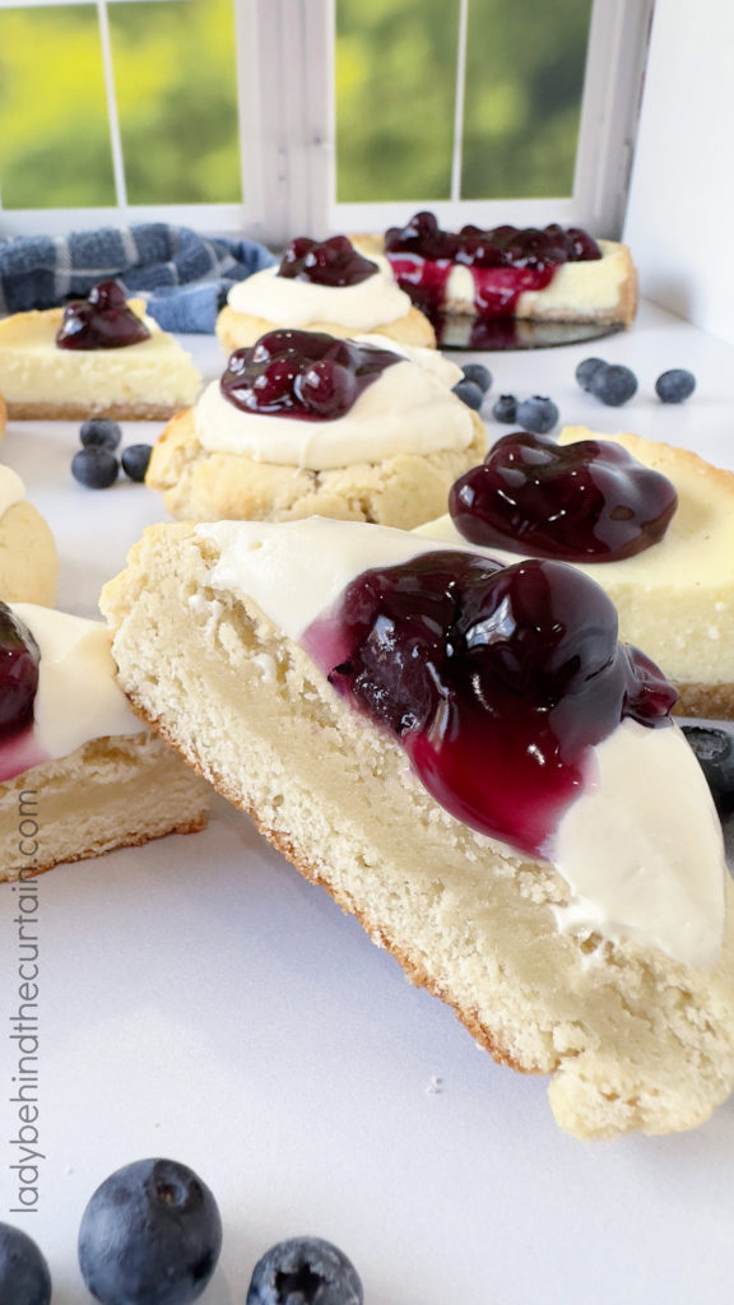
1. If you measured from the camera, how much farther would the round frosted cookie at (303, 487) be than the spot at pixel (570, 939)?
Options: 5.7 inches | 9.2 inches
5.7 inches
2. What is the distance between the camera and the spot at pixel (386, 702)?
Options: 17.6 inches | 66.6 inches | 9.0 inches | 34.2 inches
9.0 inches
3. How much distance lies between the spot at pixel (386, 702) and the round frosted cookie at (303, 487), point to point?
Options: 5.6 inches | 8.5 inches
5.6 inches
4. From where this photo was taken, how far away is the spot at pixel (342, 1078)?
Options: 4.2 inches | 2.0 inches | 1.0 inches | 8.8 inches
8.8 inches
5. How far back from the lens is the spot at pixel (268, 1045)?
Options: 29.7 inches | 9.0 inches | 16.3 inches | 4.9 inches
9.0 inches
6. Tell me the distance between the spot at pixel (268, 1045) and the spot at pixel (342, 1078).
0.5 inches
